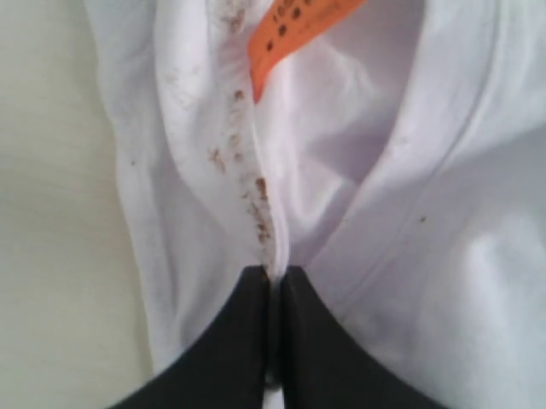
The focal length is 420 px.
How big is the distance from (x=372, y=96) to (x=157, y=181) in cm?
7.6

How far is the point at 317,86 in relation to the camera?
14.0 centimetres

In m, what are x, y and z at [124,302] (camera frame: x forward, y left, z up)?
(0.144, 0.050, -0.040)

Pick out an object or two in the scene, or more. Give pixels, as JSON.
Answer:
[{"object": "orange tag", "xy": [294, 25]}]

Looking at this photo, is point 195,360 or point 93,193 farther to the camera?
point 93,193

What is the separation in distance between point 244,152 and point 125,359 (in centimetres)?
8.3

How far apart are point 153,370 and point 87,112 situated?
9.0 cm

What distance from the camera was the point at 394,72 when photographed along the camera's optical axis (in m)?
0.14

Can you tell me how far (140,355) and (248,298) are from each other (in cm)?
7.3

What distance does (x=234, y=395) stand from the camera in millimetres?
61

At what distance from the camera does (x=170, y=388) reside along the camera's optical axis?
0.06m

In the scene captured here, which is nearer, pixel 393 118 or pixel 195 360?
pixel 195 360

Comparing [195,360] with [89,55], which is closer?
[195,360]

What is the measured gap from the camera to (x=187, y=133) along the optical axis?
13.1cm

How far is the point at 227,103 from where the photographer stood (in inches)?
5.23

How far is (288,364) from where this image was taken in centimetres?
8.9

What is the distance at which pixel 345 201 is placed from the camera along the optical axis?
0.14 meters

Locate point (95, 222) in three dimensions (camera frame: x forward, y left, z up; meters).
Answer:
(0.140, 0.058, -0.012)
